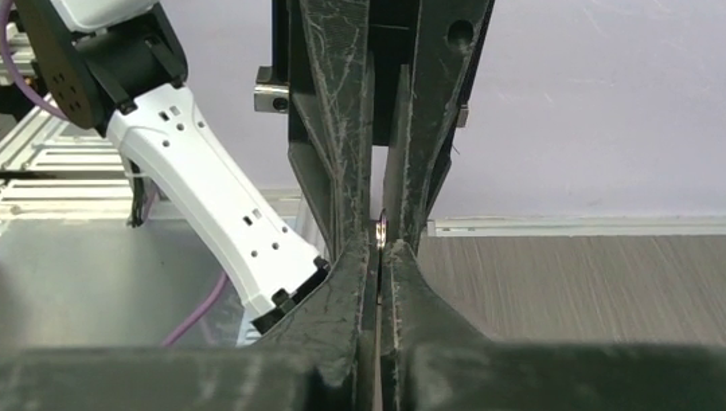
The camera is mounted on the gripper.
Question: Please report the distance between the lens and point (190, 300). I need it in millimeters.
Answer: 664

Question: Could you estimate how far point (166, 304) is from the camera (millimeters)?
Answer: 661

Question: Depth of point (718, 257) from the viewer (millimeters)?
Answer: 685

Question: Between point (428, 43) and point (292, 49), what's closest to the camera?
Answer: point (428, 43)

Question: Between point (366, 168) and point (718, 257), how far is it (millimeters)?
Answer: 686

